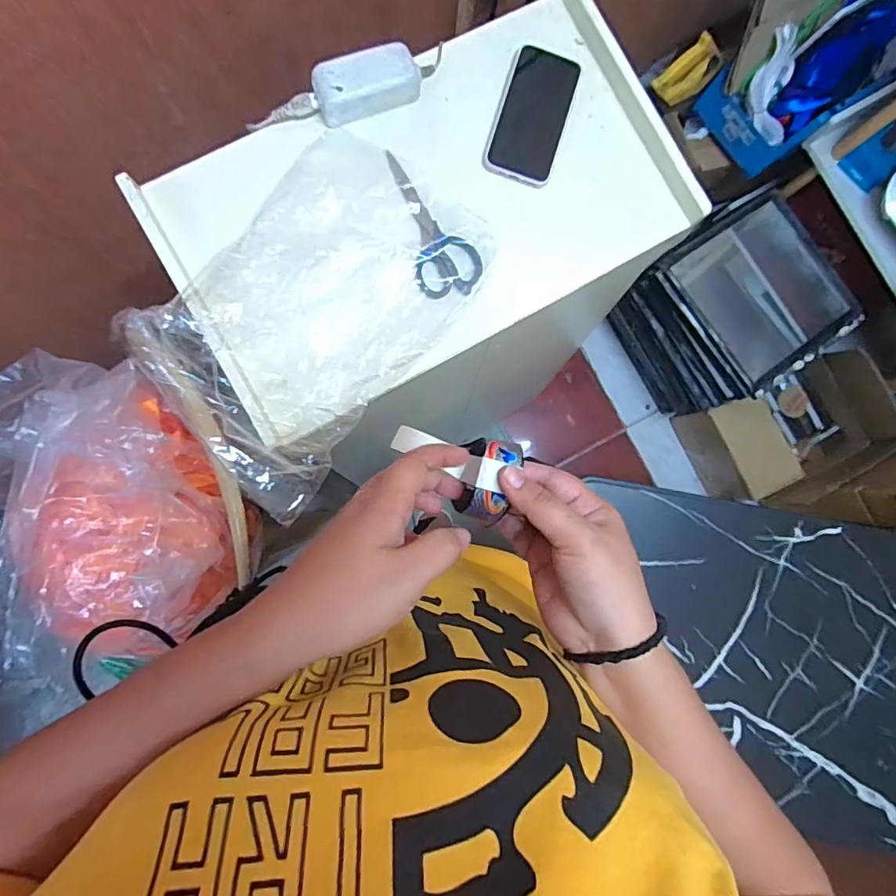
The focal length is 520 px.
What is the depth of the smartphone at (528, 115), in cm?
55.0
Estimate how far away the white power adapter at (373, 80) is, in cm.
51.7
